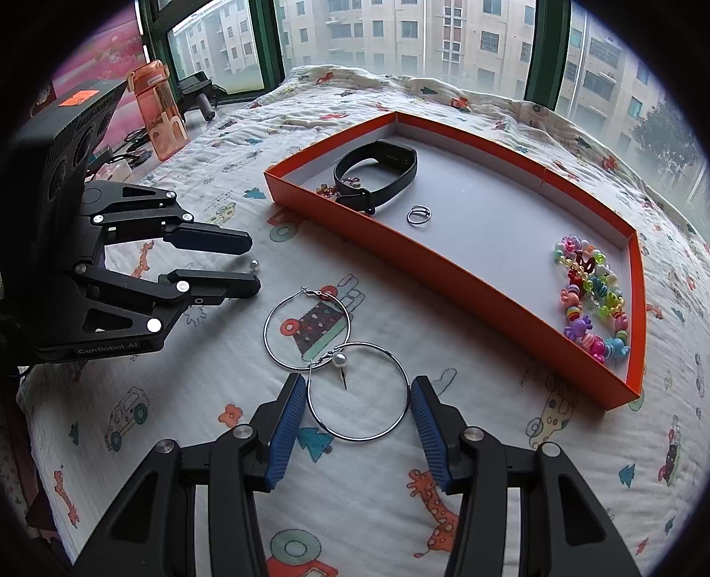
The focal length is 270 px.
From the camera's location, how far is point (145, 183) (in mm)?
305

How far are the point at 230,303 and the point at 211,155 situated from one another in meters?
0.277

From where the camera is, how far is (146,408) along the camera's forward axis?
4.73 inches

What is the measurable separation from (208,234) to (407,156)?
0.572ft

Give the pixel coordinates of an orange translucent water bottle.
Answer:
(159,113)

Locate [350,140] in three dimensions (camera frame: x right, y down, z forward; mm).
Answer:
(-6, -171, 242)

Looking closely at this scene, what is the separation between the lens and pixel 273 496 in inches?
3.89

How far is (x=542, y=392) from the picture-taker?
0.386 ft

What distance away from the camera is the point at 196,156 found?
11.74 inches

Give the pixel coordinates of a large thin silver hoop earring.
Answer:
[358, 391]

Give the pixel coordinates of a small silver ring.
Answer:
(418, 215)

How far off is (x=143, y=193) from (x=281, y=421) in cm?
17.4

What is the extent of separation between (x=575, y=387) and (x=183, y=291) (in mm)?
219

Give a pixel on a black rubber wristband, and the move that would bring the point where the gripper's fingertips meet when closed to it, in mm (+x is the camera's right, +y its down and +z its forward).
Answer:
[377, 175], offset (18, -155, 97)

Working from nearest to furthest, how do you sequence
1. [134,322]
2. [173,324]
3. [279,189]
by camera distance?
[134,322]
[173,324]
[279,189]

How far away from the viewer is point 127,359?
0.138 metres

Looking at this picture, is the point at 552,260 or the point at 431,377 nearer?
the point at 431,377

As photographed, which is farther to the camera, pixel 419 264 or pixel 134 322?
pixel 419 264

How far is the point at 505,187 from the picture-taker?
0.216 meters

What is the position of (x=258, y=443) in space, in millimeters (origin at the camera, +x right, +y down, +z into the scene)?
(-31, 42, 74)

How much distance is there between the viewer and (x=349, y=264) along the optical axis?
6.74 inches
